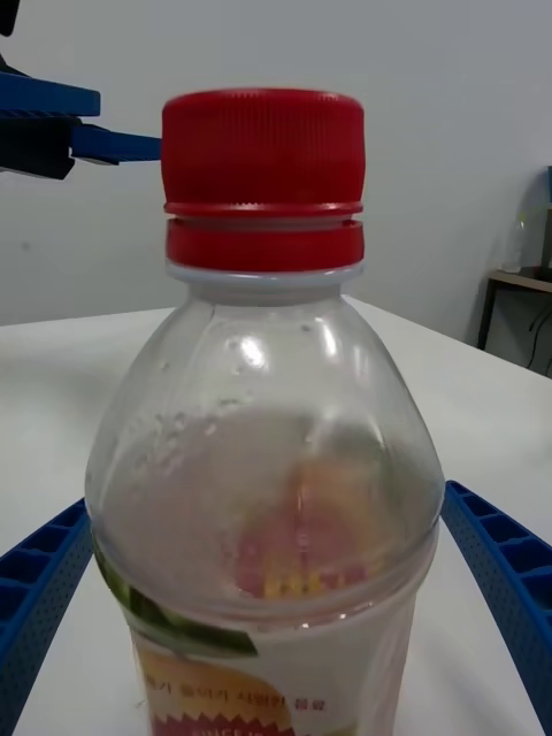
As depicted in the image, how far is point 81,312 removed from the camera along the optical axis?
4.065 ft

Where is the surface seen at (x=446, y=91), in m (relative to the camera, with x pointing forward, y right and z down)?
(1.401, 0.551, -0.880)

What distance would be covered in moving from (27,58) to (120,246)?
17.64 inches

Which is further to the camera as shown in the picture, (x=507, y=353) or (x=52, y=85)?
(x=507, y=353)

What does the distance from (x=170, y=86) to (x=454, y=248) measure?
1.080 m

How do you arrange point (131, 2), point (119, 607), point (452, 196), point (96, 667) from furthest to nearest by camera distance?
point (452, 196)
point (131, 2)
point (119, 607)
point (96, 667)

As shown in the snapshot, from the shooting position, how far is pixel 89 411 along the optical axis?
1.372ft

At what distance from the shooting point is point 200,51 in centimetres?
112.5

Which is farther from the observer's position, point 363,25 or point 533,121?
point 533,121

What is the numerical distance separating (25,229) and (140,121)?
398mm

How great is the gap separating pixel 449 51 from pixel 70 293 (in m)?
1.334

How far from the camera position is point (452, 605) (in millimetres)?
225

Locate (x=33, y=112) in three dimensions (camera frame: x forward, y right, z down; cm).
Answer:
(24.9, -13.2, -14.5)

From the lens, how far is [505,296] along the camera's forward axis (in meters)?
1.755

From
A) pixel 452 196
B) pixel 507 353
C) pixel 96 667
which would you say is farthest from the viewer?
pixel 507 353

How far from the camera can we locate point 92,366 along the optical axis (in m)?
0.518

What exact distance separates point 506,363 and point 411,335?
13.2 centimetres

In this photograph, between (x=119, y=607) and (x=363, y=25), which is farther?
(x=363, y=25)

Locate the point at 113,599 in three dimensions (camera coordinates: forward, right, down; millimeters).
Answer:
(229, -81, 117)

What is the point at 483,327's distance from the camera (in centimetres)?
179.6

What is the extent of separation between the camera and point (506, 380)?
48.5cm

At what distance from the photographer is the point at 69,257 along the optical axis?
117.9 centimetres

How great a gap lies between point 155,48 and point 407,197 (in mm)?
858
